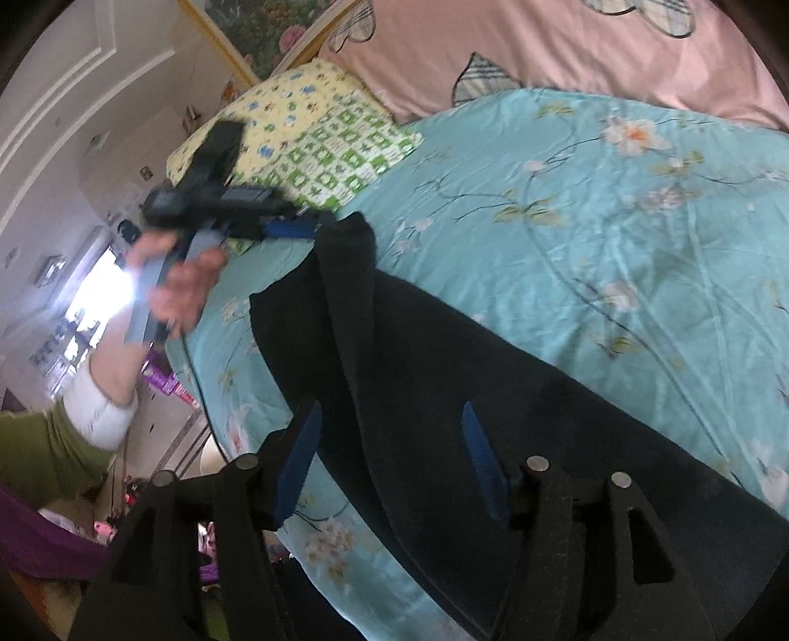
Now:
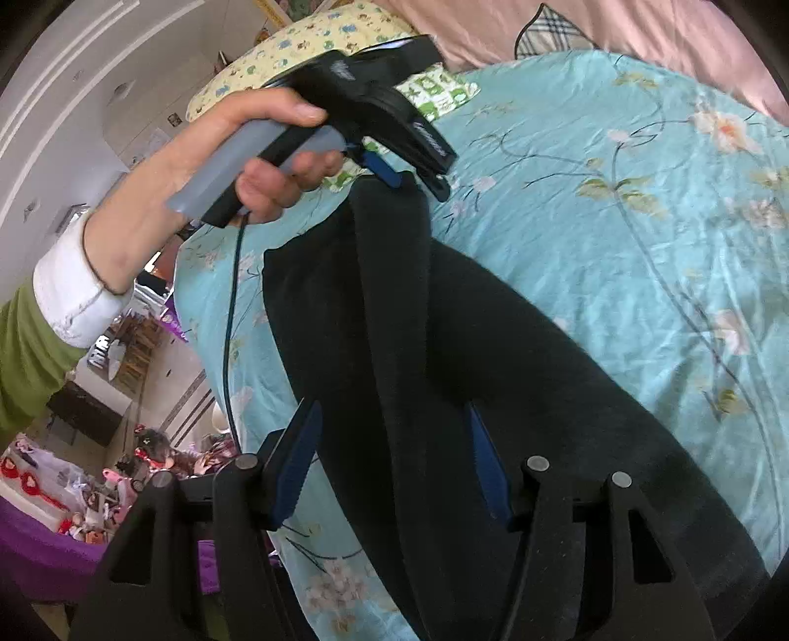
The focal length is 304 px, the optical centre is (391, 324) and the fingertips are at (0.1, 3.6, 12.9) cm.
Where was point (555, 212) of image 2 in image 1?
[476, 238]
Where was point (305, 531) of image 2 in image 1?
[302, 503]
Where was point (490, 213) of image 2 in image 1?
[427, 247]
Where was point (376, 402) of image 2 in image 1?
[350, 398]
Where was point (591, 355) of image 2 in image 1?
[500, 335]
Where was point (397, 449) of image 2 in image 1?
[364, 429]
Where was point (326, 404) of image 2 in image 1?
[323, 403]
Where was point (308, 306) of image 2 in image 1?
[291, 334]
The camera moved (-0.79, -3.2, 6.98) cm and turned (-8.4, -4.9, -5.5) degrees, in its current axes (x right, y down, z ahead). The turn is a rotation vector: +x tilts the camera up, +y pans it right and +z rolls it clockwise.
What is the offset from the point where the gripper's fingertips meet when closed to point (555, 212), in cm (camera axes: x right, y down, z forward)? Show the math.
In image 1: (476, 238)
Lens distortion: too large to triangulate
Depth by eye ≈ 20.4 cm
Right of the camera ≈ 13.0 cm
Down from the camera ≈ -8.9 cm
Offset = (right, down, depth) - fingertips = (13.0, -8.9, 20.4) - (0.1, 3.6, 12.9) = (12.9, -12.5, 7.5) cm
Would closing now pinch that exact spot? no
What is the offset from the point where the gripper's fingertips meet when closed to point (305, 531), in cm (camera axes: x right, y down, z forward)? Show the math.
In image 1: (302, 503)
Lens distortion: too large to triangulate
Depth by eye ≈ 16.1 cm
Right of the camera ≈ -5.7 cm
Down from the camera ≈ 13.8 cm
Offset = (right, down, depth) - fingertips = (-5.7, 13.8, 16.1) - (0.1, 3.6, 12.9) = (-5.8, 10.2, 3.2) cm
Would closing now pinch that exact spot? no
